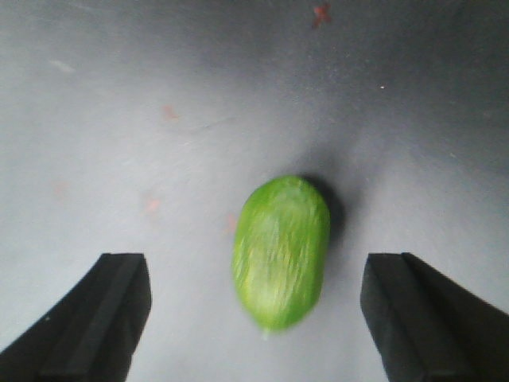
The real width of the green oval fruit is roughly 1.9 inches.
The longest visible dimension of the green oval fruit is 3.3 inches.
